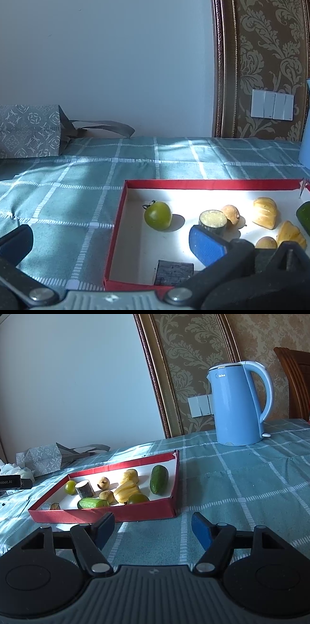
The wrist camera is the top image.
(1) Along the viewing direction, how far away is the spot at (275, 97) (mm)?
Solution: roughly 691 millimetres
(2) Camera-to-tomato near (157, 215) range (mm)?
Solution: roughly 278 millimetres
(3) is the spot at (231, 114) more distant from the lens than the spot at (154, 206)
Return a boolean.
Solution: true
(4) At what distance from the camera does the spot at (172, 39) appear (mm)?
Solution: roughly 682 millimetres
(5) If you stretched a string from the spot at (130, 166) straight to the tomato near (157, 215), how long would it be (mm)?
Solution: roughly 206 millimetres
